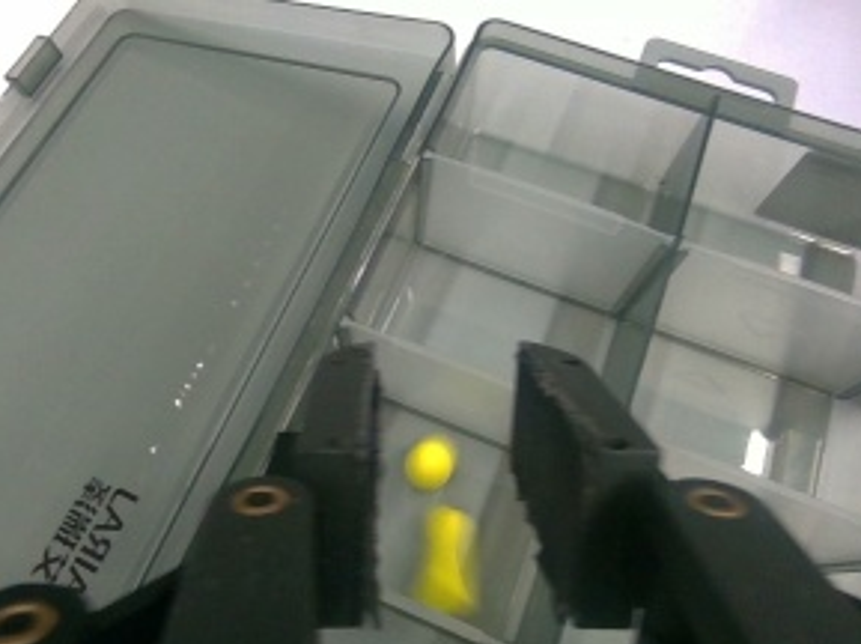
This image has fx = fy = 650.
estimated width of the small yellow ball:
0.011 metres
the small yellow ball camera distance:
0.152 metres
